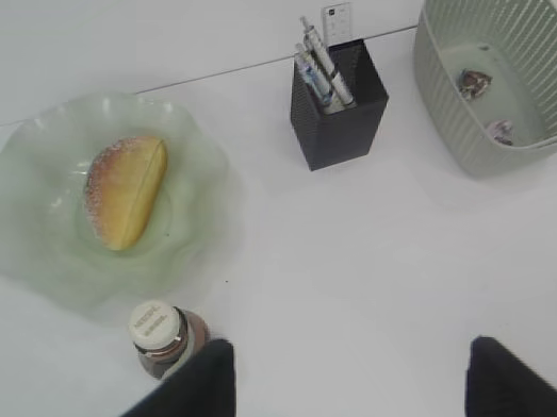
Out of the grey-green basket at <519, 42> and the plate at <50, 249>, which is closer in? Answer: the plate
